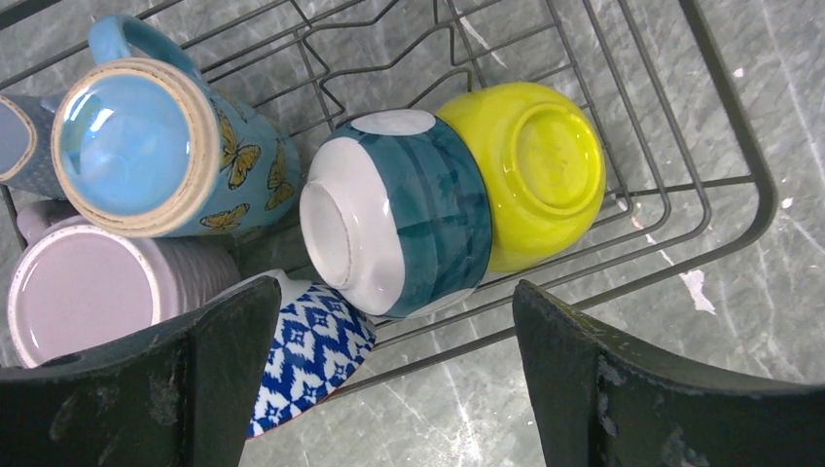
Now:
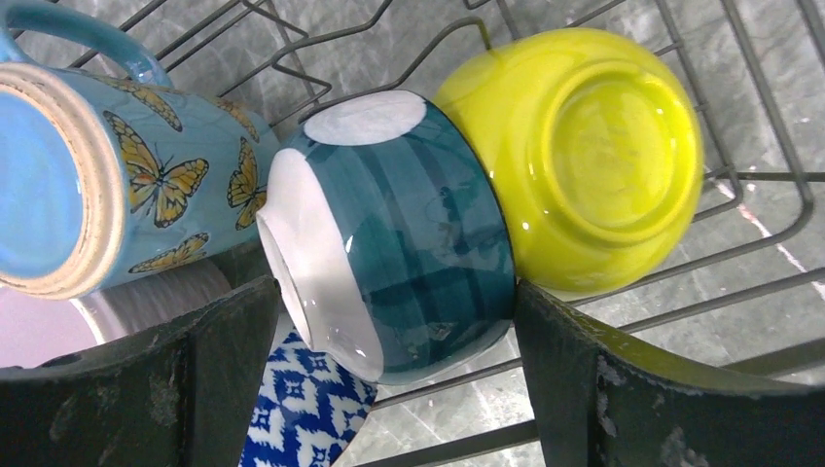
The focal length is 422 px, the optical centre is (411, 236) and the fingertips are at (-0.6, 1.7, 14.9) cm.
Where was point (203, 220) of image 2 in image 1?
[251, 192]
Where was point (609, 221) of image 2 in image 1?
[551, 201]
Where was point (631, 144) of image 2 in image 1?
[563, 156]
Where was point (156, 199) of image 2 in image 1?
[232, 166]
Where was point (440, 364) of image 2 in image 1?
[438, 294]
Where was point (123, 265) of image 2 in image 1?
[202, 212]
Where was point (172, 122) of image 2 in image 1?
[241, 115]
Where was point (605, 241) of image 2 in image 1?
[548, 214]
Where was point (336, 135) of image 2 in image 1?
[379, 129]
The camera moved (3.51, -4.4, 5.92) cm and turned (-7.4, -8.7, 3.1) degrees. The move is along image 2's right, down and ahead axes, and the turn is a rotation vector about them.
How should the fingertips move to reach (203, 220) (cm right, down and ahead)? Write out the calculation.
Same point in image 1: (251, 192)
Lens distortion: small
Without the rotation = (251, 192) rotated by (7.4, 8.7, -3.1) degrees = (315, 146)
Shift in x = 315 - 203 = 112 px
Pixels from centre = 315 - 411 = -96 px
Depth = (focal length * move right - pixels from centre * move ahead) / shift = (422 * 3.51 - (-96) * 5.92) / 112 = (1481.22 - (-568.32)) / 112 = 2049.54 / 112 = 18.3 cm
Right of the camera = (x - centre x) * depth / focal length = (203 - 411) * 18.3 / 422 = -9.0 cm
Down from the camera = (y - centre y) * depth / focal length = (220 - 236) * 18.3 / 422 = -0.7 cm
Offset = (right, down, depth) - fingertips = (-9.0, -0.7, 18.3) - (-0.6, 1.7, 14.9) = (-8.4, -2.4, 3.4) cm
Between the fingers? no
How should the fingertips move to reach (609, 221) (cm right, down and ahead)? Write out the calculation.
Same point in image 1: (551, 201)
Lens distortion: small
Without the rotation = (551, 201) rotated by (7.4, 8.7, -3.1) degrees = (627, 131)
Shift in y = 131 - 221 = -90 px
Pixels from centre = 131 - 236 = -105 px
Depth = (focal length * move down - pixels from centre * move ahead) / shift = (422 * (-4.4) - (-105) * 5.92) / (-90) = (-1856.8 - (-621.6)) / (-90) = -1235.2 / (-90) = 13.7 cm
Right of the camera = (x - centre x) * depth / focal length = (609 - 411) * 13.7 / 422 = 6.4 cm
Down from the camera = (y - centre y) * depth / focal length = (221 - 236) * 13.7 / 422 = -0.5 cm
Offset = (right, down, depth) - fingertips = (6.4, -0.5, 13.7) - (-0.6, 1.7, 14.9) = (7.0, -2.2, -1.2) cm
Between the fingers? no
